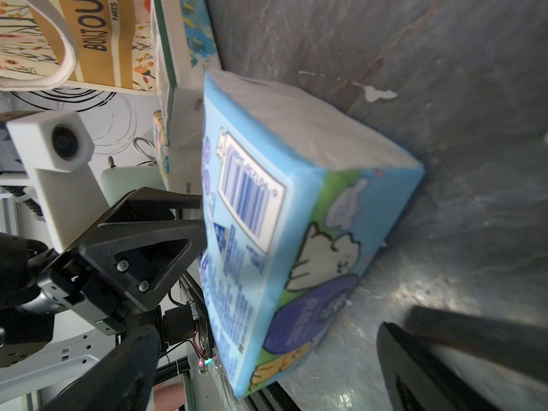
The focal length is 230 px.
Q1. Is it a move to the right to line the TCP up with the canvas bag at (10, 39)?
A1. no

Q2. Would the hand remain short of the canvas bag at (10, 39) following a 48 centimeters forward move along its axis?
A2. no

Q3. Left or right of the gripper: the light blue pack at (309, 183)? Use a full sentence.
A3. The lateral correction needed for the light blue pack at (309, 183) is to the right.

